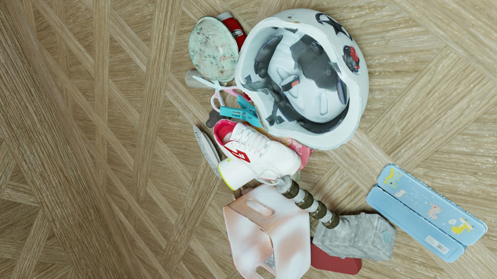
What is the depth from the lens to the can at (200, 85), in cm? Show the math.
Opposite edges: (189, 69), (224, 85)
Physical size across the line of sight: about 11.0 cm
Size in pixels = sqrt((224 - 189)^2 + (85 - 69)^2) = 38 px
Focal length: about 360 px
Distance from the camera = focal length * physical size / size in pixels = 360 * 11.0 / 38 = 104.2 cm
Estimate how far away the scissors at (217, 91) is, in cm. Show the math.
Opposite edges: (194, 75), (222, 106)
Physical size across the line of sight: about 11.1 cm
Size in pixels = sqrt((222 - 194)^2 + (106 - 75)^2) = 42 px
Distance from the camera = focal length * physical size / size in pixels = 360 * 11.1 / 42 = 95.1 cm
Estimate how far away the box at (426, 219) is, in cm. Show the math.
Opposite edges: (377, 177), (476, 242)
Physical size across the line of sight: about 23.8 cm
Size in pixels = sqrt((476 - 377)^2 + (242 - 177)^2) = 118 px
Distance from the camera = focal length * physical size / size in pixels = 360 * 23.8 / 118 = 72.6 cm
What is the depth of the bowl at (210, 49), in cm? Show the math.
Opposite edges: (212, 16), (212, 80)
Physical size across the line of sight: about 14.7 cm
Size in pixels = 80 - 16 = 64 px
Distance from the camera = focal length * physical size / size in pixels = 360 * 14.7 / 64 = 82.7 cm
